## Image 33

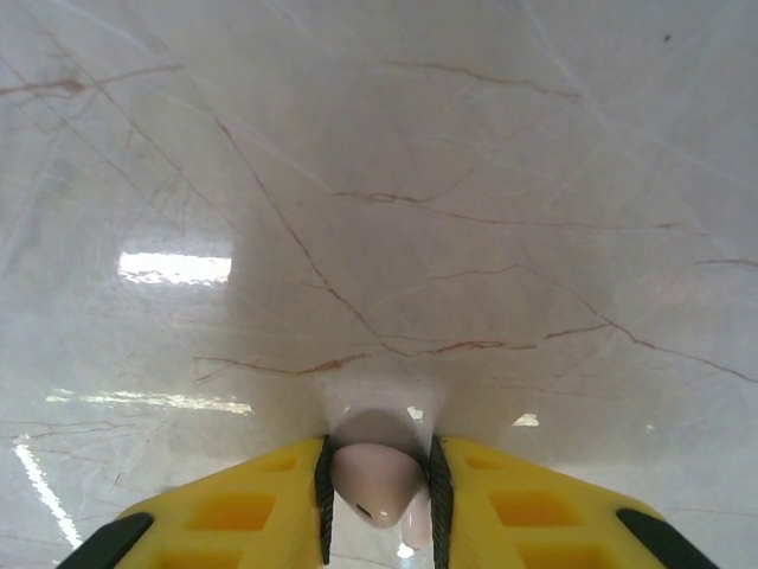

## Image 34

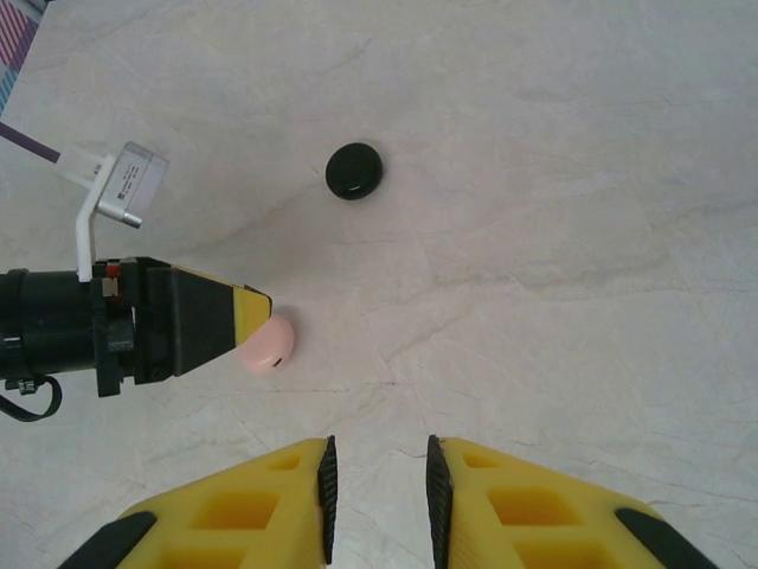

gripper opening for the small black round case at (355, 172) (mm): 47
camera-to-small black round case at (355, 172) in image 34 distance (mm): 381
